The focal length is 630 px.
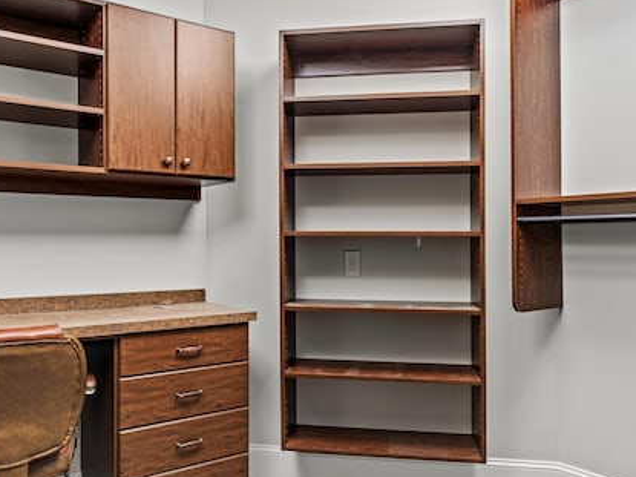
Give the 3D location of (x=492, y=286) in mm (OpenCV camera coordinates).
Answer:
(776, 210, 2830)

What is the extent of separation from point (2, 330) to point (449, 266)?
1.86 m

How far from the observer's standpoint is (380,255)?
9.60 ft

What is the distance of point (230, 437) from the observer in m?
2.49

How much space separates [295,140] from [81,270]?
1117 millimetres

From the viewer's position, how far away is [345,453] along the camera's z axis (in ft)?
8.60

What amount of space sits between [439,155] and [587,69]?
696 mm

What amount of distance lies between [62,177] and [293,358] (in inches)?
50.0

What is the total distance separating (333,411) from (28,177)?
169 cm

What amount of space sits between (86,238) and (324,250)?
1063 millimetres

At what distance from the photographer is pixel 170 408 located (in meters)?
2.32

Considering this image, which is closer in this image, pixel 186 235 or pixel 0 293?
pixel 0 293

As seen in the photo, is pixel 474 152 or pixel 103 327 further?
pixel 474 152

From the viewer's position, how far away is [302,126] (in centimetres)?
296

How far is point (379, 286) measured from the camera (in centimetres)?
293

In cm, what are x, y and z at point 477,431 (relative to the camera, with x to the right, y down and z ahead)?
(68, 82, 273)

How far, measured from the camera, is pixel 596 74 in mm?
2588

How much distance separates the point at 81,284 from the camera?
263 centimetres

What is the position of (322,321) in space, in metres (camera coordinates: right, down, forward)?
(0.02, 0.39, 2.97)

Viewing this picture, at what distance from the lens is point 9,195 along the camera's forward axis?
2451mm
